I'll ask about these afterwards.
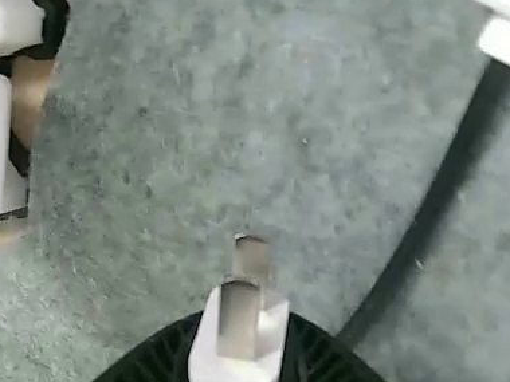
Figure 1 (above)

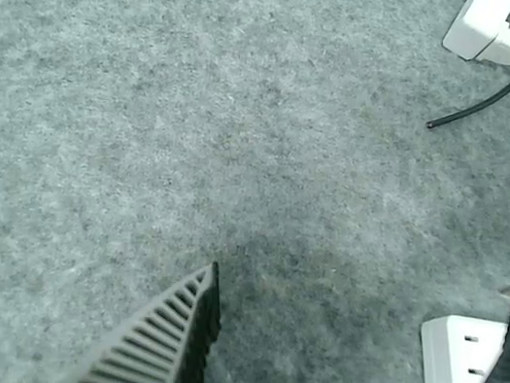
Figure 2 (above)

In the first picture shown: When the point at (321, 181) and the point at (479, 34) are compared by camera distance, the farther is the point at (321, 181).
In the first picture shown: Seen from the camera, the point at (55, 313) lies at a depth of 21.0 centimetres.
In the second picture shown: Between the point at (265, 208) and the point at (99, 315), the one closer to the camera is the point at (99, 315).
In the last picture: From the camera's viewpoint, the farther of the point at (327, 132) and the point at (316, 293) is the point at (327, 132).
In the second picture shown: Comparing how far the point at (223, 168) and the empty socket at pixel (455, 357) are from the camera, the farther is the point at (223, 168).
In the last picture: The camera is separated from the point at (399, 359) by 17.5 centimetres.
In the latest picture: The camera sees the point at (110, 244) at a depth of 16.3 centimetres.
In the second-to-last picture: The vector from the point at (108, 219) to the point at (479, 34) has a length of 11.7 centimetres.
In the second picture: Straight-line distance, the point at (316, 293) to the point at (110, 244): 8.3 centimetres.
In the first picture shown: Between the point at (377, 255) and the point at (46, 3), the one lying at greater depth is the point at (46, 3).
